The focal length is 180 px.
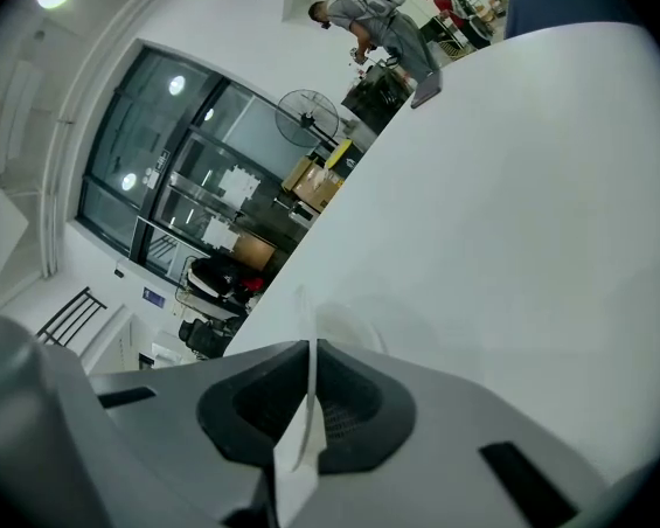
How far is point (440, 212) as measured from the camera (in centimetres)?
15.6

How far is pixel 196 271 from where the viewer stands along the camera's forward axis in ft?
7.255

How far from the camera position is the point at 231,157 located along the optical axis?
217.2 centimetres

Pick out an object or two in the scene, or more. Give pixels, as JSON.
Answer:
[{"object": "plates", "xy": [345, 314]}]

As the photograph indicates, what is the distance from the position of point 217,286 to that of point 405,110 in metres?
2.796

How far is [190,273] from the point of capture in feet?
7.086

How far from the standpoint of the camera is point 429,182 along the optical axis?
18.3 centimetres

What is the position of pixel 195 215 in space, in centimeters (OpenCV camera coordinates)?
(-218.3, -78.2, 237.0)

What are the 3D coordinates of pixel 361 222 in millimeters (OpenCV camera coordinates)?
(49, -63, 266)

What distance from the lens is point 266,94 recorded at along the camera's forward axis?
5.756ft

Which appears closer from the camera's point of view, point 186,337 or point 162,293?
point 186,337

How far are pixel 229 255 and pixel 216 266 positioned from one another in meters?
0.480

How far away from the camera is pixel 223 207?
2.460 meters

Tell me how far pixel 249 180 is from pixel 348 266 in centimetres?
281.6

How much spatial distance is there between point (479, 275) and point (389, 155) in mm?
275

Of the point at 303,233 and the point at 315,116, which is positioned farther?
the point at 303,233

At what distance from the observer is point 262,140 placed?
7.280 ft
